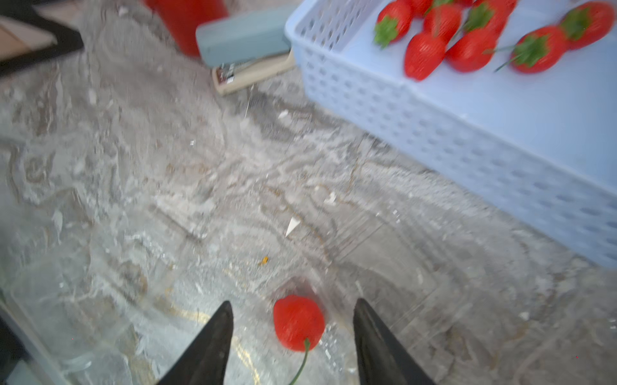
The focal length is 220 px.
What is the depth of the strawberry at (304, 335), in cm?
17.6
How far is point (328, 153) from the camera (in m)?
0.250
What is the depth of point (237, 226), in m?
0.237
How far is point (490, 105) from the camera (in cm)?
23.8
